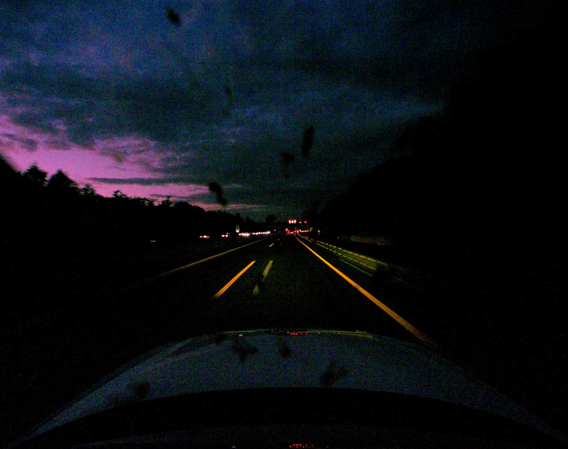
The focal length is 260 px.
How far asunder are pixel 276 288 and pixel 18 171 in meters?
12.2

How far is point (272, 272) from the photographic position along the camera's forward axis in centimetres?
951

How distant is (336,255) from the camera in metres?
14.9

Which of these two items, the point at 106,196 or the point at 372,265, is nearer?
the point at 372,265

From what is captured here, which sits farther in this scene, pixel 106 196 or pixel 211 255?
pixel 106 196

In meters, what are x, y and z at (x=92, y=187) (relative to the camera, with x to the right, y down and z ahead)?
(-40.68, -7.61, 55.14)

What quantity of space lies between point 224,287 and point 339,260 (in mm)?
6932

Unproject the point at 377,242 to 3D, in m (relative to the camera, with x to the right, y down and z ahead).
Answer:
(6.47, 1.27, 17.96)

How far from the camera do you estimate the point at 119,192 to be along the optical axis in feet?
231

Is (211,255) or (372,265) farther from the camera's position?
(211,255)

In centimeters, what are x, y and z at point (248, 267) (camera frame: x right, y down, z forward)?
(-146, 176, 1059)

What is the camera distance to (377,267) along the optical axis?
335 inches

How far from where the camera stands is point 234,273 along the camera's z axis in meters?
9.29

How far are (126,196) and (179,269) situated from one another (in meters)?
81.8

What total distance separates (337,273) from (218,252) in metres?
10.9

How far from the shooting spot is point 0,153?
32.4 ft

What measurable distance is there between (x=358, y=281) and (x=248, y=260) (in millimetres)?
7194

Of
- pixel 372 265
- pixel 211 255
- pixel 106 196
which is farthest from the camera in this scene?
pixel 106 196

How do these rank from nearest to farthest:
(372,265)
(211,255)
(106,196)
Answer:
(372,265) < (211,255) < (106,196)

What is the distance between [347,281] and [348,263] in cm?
400

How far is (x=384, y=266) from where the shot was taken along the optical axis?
7940 millimetres

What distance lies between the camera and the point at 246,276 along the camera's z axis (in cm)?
866

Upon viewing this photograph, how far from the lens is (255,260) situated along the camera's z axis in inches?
517
